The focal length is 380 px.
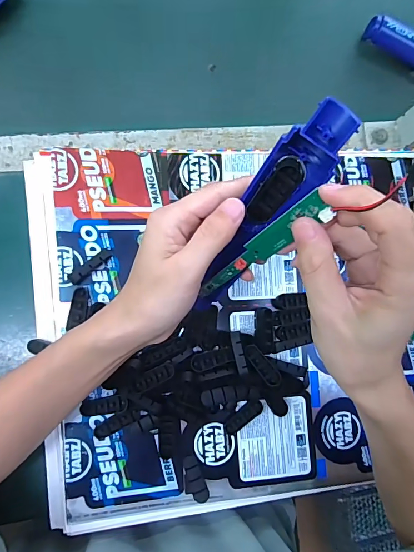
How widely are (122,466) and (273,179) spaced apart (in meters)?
0.30

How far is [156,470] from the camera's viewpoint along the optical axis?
14.46 inches

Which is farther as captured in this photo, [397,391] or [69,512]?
[69,512]

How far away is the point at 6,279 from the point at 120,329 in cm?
19.2

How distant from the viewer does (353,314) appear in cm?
22.4

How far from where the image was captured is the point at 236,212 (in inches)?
10.03

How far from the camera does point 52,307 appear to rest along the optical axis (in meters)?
0.38

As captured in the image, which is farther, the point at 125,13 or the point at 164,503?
the point at 125,13

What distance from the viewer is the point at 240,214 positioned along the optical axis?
25.5cm

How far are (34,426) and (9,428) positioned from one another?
0.065 ft

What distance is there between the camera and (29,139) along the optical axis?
1.330ft

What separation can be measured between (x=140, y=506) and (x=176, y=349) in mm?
165

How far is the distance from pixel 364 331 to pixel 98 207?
28.6 centimetres

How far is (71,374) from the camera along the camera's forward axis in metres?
0.28

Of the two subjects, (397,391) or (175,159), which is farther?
(175,159)

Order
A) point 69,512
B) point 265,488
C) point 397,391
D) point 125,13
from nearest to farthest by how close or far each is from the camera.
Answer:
point 397,391 < point 69,512 < point 265,488 < point 125,13

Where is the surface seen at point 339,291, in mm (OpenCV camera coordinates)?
(80, 10, 226)

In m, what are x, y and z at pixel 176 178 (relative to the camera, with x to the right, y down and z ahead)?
(-0.032, -0.102, 0.411)

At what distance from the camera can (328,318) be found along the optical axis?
0.749 feet

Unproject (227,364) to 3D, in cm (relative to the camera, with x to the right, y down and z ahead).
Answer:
(2.0, 9.1, 37.3)

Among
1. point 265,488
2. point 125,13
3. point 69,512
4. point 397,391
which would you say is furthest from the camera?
point 125,13

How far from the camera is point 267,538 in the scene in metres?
0.37

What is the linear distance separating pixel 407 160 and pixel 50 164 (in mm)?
403
